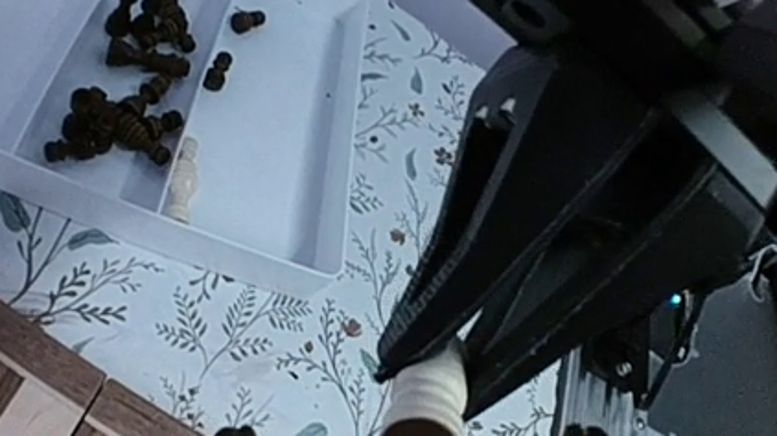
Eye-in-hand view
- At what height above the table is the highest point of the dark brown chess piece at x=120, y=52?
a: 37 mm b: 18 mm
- b: 18 mm
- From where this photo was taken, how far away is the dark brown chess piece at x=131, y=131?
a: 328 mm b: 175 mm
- a: 328 mm
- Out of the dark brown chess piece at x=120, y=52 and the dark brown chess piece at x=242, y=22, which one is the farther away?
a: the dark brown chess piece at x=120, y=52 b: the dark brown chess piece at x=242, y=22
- b: the dark brown chess piece at x=242, y=22
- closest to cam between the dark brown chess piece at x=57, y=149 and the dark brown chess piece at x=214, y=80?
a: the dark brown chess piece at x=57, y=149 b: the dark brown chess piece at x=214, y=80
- a: the dark brown chess piece at x=57, y=149
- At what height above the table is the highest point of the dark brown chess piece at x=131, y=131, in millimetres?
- 18 mm
